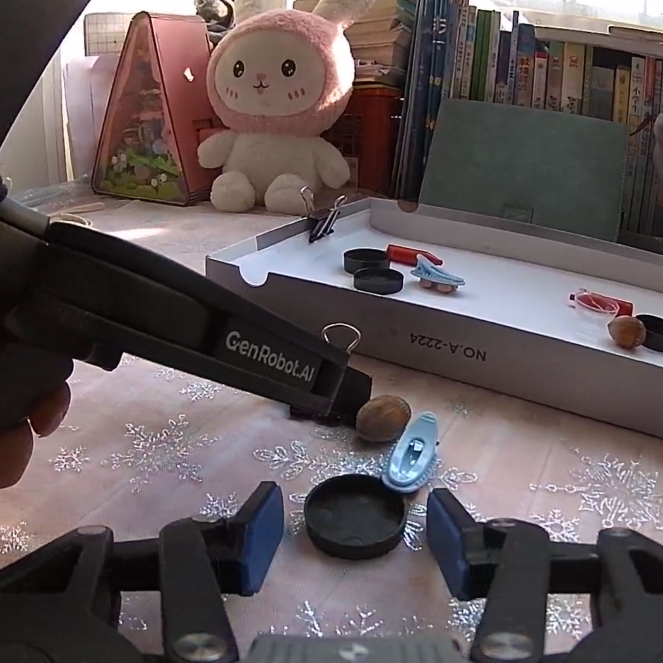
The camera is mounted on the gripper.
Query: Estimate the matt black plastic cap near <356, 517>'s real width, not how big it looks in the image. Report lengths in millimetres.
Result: 33 millimetres.
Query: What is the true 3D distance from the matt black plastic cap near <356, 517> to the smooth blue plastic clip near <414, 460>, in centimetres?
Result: 3.0 centimetres.
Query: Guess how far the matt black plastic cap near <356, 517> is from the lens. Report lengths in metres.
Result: 0.167 metres.
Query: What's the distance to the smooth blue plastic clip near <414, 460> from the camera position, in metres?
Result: 0.182 metres.
